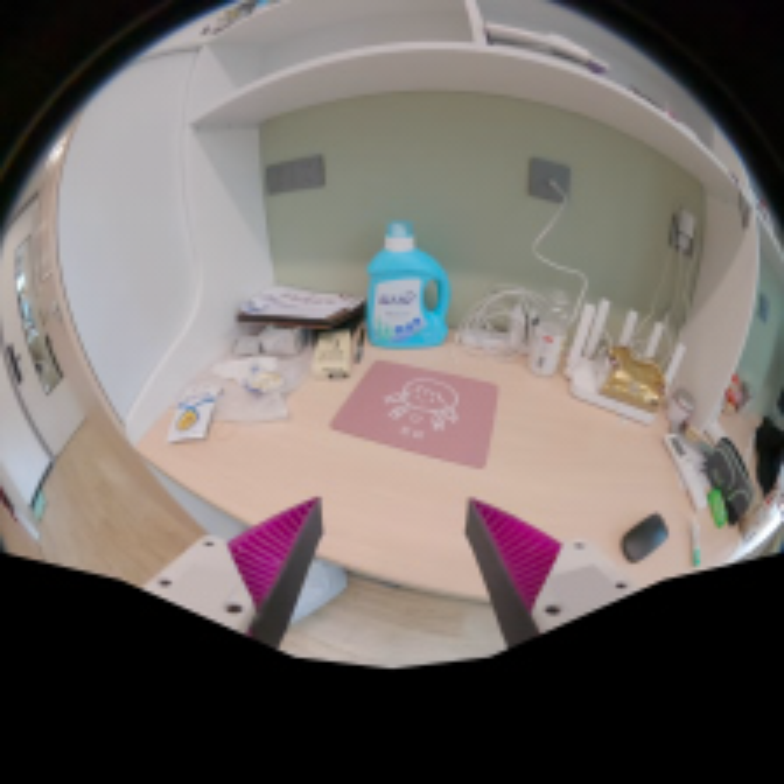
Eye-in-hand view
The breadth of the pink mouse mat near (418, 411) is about 26 cm.
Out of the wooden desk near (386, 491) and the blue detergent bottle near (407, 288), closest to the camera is the wooden desk.
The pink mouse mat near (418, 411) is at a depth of 53 cm.
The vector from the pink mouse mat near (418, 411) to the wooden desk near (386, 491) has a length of 17 cm.
